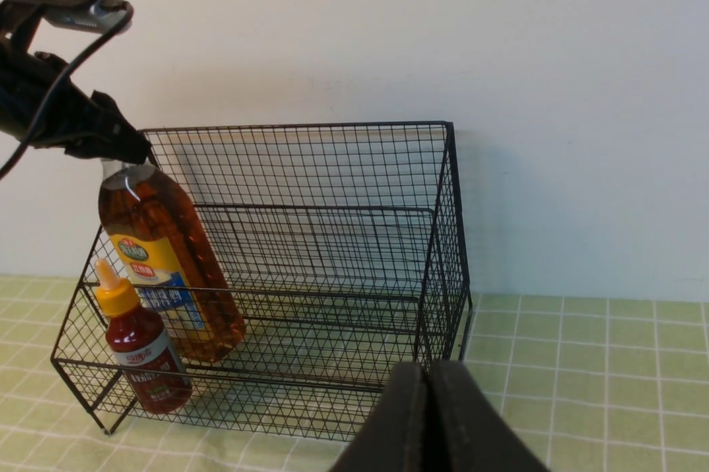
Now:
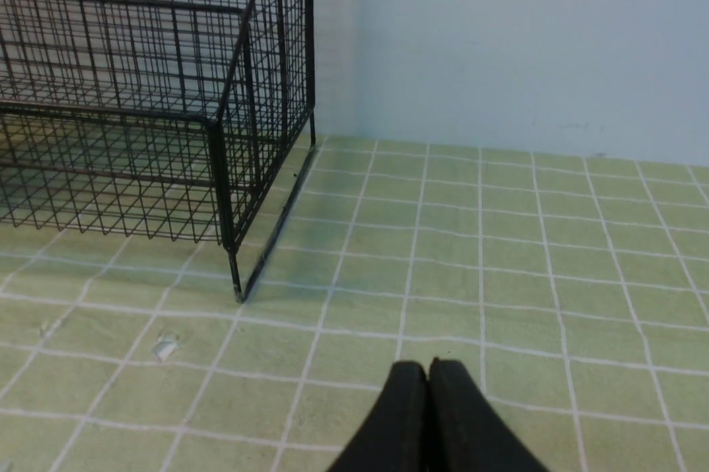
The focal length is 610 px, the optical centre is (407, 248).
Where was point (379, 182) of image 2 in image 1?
[523, 347]
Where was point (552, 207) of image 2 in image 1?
[669, 368]
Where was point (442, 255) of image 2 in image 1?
[574, 427]
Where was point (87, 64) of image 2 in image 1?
[306, 258]
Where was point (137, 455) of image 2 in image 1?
out of view
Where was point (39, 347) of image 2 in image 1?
out of view
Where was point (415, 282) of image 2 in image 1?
[554, 456]
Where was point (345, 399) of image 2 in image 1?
out of view
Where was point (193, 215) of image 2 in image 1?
hidden
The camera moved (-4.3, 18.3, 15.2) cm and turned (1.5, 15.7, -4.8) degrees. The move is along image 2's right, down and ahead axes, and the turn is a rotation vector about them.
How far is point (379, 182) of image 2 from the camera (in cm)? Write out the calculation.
In image 1: (523, 347)
Lens distortion: small
Without the rotation = (523, 347) rotated by (-1.5, -15.7, 4.8) degrees = (345, 365)
Disparity in y = 365 - 182 = 183 px
Pixels from centre = 365 - 248 = 117 px
Depth = (focal length * move down - pixels from centre * move ahead) / disparity = (610 * 18.3 - 117 * 15.2) / 183 = (11163 - 1778.4) / 183 = 9384.6 / 183 = 51.3 cm
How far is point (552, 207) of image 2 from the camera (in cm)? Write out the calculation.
In image 1: (669, 368)
Lens distortion: small
Without the rotation = (669, 368) rotated by (-1.5, -15.7, 4.8) degrees = (478, 389)
Disparity in y = 389 - 207 = 182 px
Pixels from centre = 389 - 248 = 141 px
Depth = (focal length * move down - pixels from centre * move ahead) / disparity = (610 * 18.3 - 141 * 15.2) / 182 = (11163 - 2143.2) / 182 = 9019.8 / 182 = 49.6 cm
